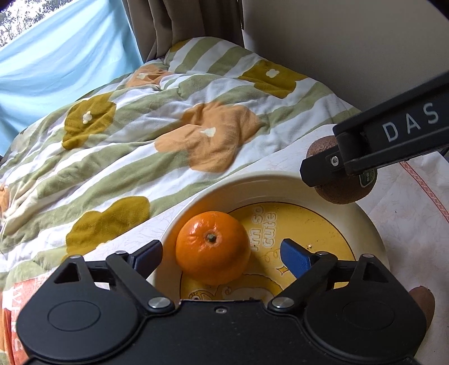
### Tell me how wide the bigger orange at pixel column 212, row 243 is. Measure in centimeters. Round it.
Around 6 cm, I'd say.

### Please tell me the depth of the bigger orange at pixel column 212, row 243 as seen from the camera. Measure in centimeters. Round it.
About 14 cm from the camera.

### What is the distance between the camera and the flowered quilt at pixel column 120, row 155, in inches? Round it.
It's about 21 in away.

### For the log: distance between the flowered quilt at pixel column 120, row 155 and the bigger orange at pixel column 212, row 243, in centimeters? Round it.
roughly 50 cm

